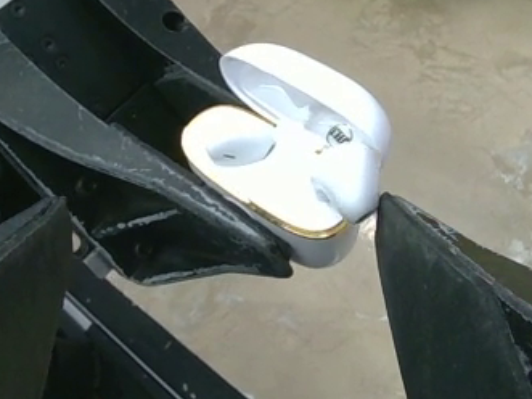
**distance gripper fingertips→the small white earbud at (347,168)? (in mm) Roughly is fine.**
32 millimetres from the fingertips.

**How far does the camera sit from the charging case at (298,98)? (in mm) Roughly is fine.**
The camera is 162 millimetres from the charging case.

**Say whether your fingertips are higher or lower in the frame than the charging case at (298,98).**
The fingertips are lower in the frame.

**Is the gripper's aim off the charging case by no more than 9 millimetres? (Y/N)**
N

